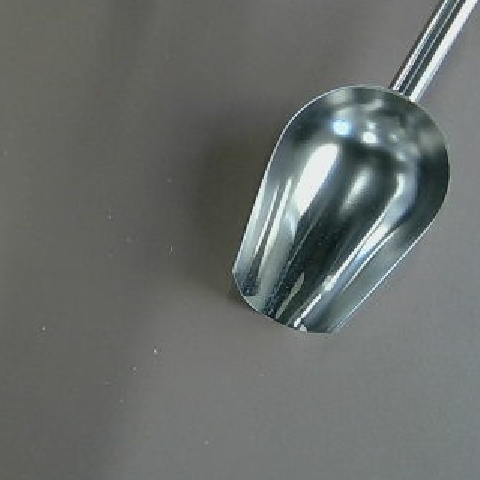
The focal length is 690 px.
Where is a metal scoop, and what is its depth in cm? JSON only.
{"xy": [351, 192], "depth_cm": 40.8}
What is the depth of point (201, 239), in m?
0.431
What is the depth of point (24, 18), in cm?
45.2
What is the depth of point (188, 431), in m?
0.420
